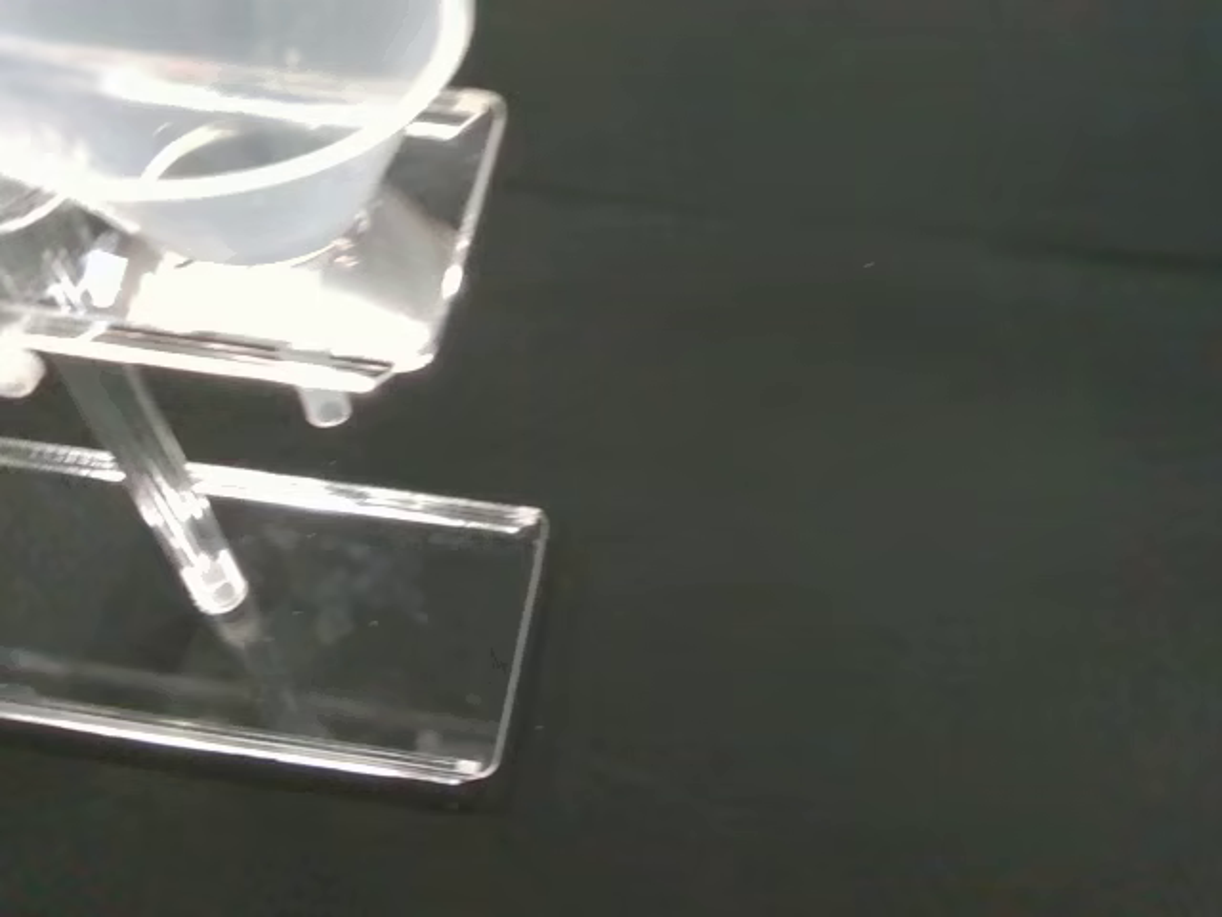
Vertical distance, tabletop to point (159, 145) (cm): 19
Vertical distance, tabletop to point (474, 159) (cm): 18
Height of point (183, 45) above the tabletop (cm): 20
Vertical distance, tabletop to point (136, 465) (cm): 8
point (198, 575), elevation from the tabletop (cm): 3
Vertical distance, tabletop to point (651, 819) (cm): 0
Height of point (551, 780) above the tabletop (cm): 0
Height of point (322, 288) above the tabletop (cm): 18
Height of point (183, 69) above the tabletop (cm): 20
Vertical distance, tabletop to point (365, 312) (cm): 18
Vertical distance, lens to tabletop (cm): 34
